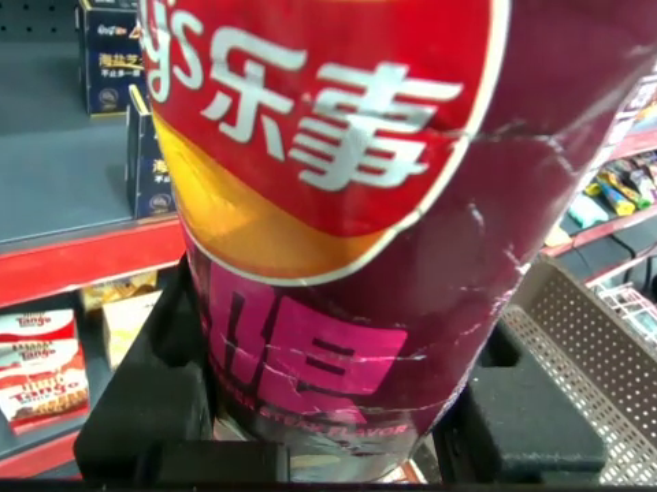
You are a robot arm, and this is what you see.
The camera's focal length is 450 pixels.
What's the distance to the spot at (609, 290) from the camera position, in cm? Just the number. 156.0
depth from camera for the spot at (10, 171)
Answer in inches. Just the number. 13.3
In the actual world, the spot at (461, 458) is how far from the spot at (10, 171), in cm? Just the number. 39.0
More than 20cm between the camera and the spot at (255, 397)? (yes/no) no
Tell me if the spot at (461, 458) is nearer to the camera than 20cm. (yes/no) yes
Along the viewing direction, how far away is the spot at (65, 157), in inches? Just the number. 14.4
